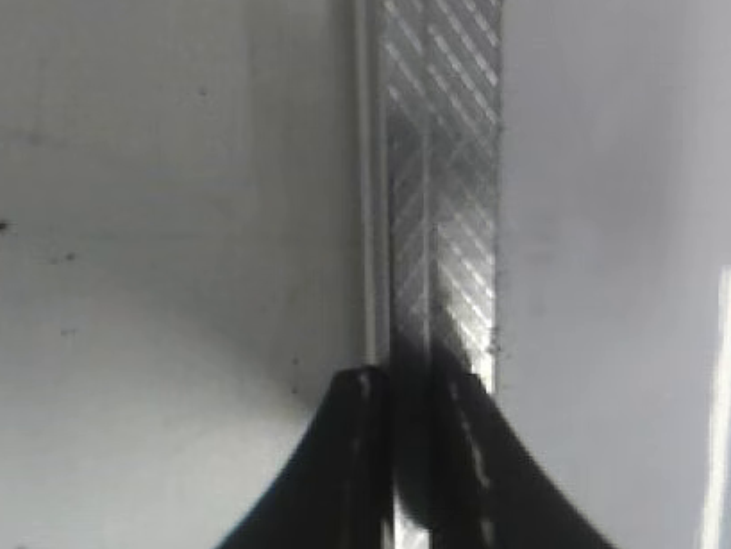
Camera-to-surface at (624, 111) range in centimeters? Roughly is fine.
approx. 12 cm
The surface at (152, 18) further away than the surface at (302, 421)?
no
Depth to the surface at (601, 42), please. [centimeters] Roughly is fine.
approx. 11 cm
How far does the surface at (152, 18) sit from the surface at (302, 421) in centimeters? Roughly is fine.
approx. 6 cm
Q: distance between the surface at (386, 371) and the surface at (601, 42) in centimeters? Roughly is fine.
approx. 5 cm
